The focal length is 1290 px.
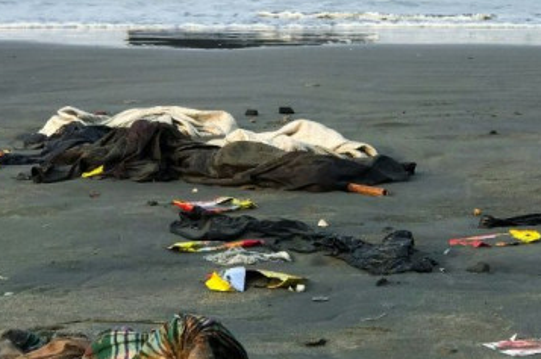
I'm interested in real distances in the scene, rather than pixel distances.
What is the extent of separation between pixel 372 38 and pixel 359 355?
13714 millimetres

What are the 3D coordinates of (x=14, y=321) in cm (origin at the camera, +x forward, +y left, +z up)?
(525, 103, -57)

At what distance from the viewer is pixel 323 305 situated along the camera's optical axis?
5.46 m

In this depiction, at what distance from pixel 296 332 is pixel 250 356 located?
1.24ft

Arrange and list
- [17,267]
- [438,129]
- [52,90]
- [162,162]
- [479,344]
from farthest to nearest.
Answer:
[52,90], [438,129], [162,162], [17,267], [479,344]

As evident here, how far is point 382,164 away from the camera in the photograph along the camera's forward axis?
8228 mm

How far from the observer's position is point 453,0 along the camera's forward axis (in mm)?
25445

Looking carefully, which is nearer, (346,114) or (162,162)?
(162,162)

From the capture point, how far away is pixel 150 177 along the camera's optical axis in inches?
326

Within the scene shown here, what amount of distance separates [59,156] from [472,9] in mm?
15850

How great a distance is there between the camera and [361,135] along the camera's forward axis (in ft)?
32.5

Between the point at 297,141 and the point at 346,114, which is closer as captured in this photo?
the point at 297,141

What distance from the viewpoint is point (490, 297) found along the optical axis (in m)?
5.56

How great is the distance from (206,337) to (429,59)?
11.2 metres

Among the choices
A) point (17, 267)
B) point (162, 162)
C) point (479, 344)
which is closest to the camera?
point (479, 344)

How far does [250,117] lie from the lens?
10.7 meters

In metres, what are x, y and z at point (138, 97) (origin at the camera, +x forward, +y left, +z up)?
(11.95, 1.22, 0.76)

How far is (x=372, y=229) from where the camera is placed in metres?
6.95

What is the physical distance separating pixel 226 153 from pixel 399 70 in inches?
235

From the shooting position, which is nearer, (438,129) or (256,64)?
(438,129)

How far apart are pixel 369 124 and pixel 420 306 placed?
5060mm

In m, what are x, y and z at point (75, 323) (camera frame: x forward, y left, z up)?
(5.22, 0.78, -0.57)

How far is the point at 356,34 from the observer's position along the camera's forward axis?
19.0m
